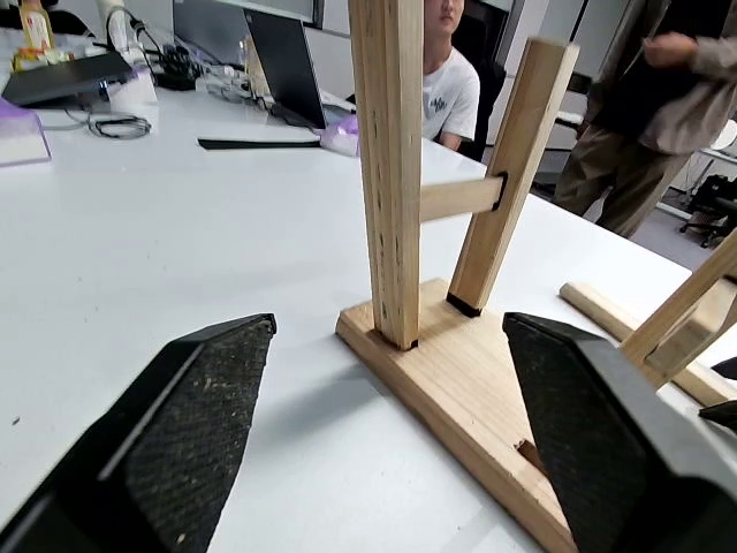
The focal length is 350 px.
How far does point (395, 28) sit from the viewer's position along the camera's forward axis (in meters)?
0.156

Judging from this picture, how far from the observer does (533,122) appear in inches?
9.26

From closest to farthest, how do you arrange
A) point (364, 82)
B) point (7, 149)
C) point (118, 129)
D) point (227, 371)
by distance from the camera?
point (227, 371) < point (364, 82) < point (7, 149) < point (118, 129)

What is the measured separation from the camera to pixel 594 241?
2.089ft

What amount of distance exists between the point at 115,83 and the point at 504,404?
888mm

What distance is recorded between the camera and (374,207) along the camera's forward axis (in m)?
0.220

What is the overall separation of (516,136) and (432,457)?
227mm

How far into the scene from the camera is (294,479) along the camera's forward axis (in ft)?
0.667

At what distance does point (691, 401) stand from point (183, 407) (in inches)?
16.81

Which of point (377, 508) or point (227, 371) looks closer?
point (227, 371)

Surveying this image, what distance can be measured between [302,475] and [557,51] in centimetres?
29.7

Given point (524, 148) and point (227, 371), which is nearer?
point (227, 371)

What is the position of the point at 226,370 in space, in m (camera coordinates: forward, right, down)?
(0.074, -0.032, 0.015)

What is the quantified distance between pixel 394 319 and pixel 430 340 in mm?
53

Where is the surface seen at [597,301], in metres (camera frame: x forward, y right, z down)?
(0.415, 0.260, 0.003)

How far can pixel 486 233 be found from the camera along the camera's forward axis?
289 millimetres

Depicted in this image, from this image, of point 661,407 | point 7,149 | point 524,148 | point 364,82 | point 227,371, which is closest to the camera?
point 661,407

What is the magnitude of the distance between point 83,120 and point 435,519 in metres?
0.821

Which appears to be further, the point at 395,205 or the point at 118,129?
the point at 118,129

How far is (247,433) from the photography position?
0.086 meters

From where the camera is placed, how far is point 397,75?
16.5cm

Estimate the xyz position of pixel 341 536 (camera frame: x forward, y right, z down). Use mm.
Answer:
(183, -19, 125)

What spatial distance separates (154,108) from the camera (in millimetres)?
761
